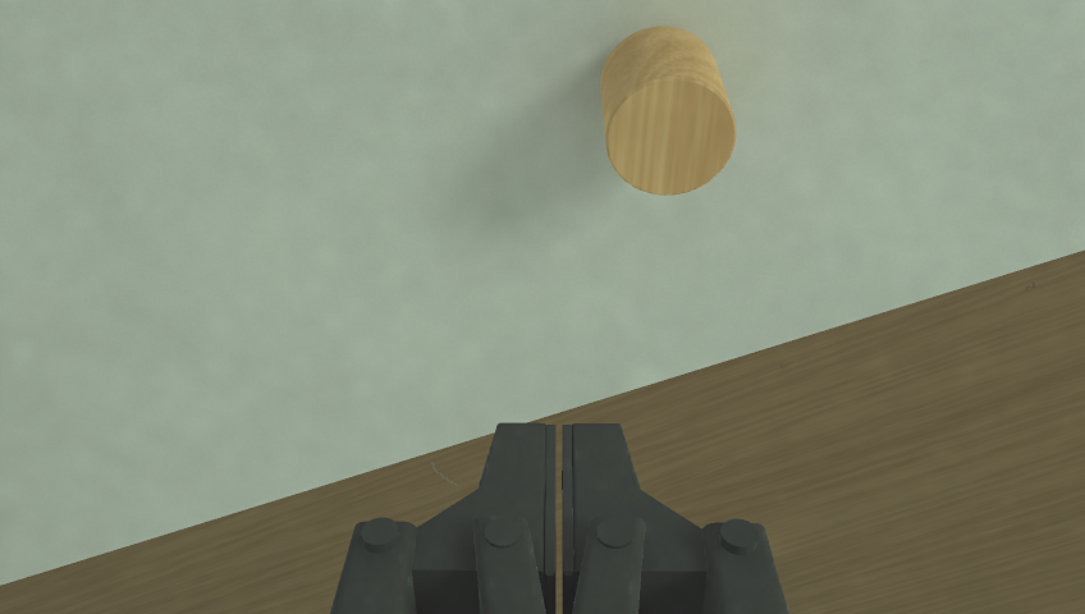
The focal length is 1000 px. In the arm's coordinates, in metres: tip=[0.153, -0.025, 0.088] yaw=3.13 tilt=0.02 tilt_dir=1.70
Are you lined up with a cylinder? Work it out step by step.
Cylinder: at (665, 111)
Going straight down, the gripper lands at: (557, 68)
Gap right in the image ≈ 0.025 m
Gap up in the image ≈ 0.002 m
Image right, in the arm's axes = (cos(yaw), sin(yaw)) = (cos(3.13), sin(3.13)) = (-1.000, 0.012)
Image up, in the arm's axes = (-sin(yaw), cos(yaw)) = (-0.012, -1.000)
Move = gap right × image right + gap up × image up = 0.025 × (-1.000, 0.012) + 0.002 × (-0.012, -1.000) = (-0.025, -0.002) m
New position = tip + move = (0.153, -0.025) + (-0.025, -0.002) = (0.128, -0.027) m
Distance to move = √((-0.025)² + (-0.002)²) = 0.025 m
Lined up (within 0.02 m)? 0.025 ≥ 0.02, so no
